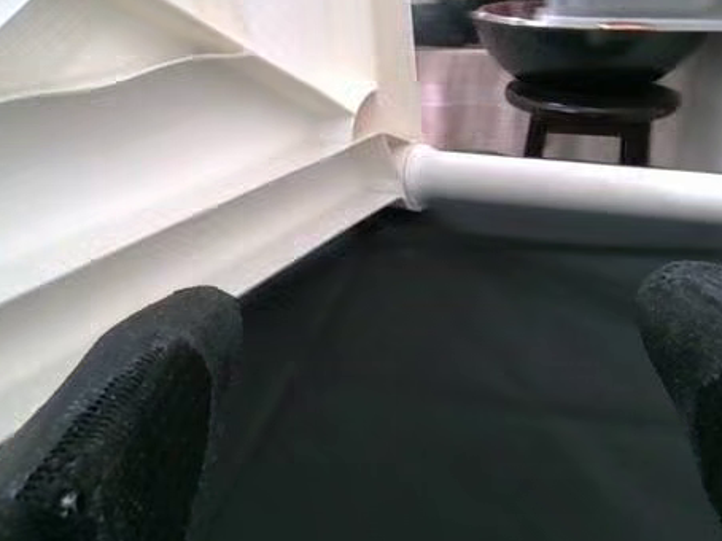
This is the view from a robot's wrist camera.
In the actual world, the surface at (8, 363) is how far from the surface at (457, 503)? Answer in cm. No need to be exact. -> 18
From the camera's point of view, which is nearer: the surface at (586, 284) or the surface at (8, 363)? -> surface at (8, 363)
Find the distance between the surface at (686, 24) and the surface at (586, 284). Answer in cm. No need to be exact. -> 64
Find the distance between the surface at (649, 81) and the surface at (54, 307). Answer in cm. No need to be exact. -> 95
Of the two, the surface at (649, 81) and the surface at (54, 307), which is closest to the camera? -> surface at (54, 307)
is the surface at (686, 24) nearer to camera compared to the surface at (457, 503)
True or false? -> False
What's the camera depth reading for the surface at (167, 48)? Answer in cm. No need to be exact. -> 28
